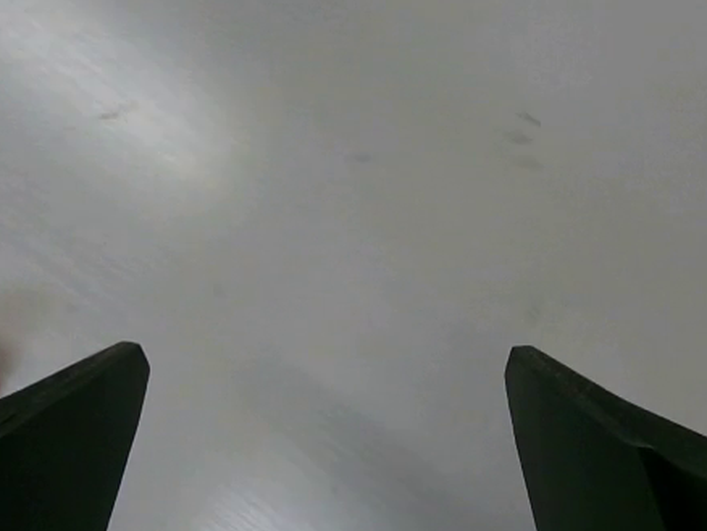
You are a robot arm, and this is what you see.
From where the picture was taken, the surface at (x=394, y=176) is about 12 inches away.
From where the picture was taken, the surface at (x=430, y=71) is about 12 inches away.
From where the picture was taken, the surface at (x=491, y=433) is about 13 inches away.
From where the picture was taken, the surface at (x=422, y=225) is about 12 inches away.
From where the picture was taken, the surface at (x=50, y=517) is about 4 inches away.
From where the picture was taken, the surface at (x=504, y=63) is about 12 inches away.
